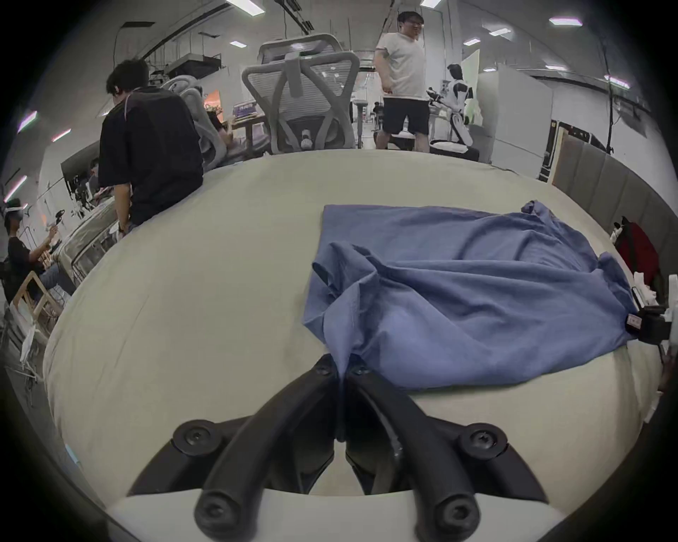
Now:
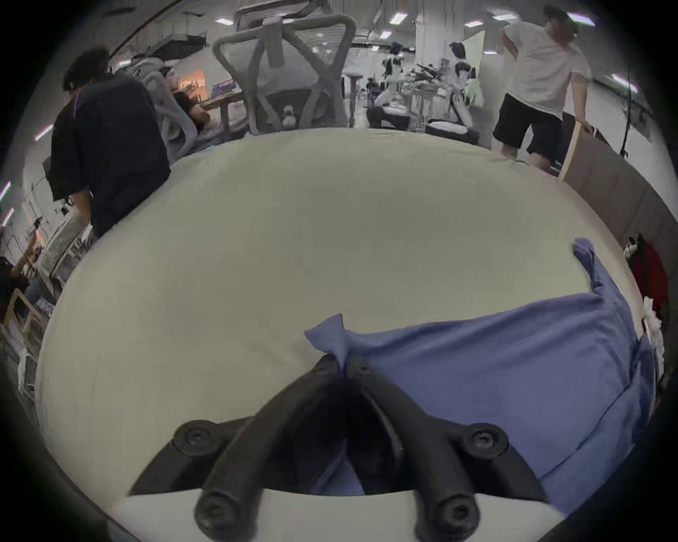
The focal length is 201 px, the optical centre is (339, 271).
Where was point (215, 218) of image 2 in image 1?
[260, 205]
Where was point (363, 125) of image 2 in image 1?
[370, 147]
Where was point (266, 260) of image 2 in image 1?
[303, 224]
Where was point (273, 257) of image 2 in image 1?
[307, 223]
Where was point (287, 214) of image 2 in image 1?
[315, 203]
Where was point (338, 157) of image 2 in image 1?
[349, 171]
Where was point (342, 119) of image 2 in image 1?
[351, 141]
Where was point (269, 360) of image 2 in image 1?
[307, 267]
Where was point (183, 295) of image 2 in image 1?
[241, 244]
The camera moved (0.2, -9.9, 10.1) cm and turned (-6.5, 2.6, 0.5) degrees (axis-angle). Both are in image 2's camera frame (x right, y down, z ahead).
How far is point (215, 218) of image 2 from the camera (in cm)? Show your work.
In image 1: (260, 205)
Lens distortion: too large to triangulate
Depth ≈ 26.2 cm
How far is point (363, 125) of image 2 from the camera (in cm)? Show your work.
In image 1: (370, 147)
Lens distortion: too large to triangulate
Depth ≈ 274.1 cm
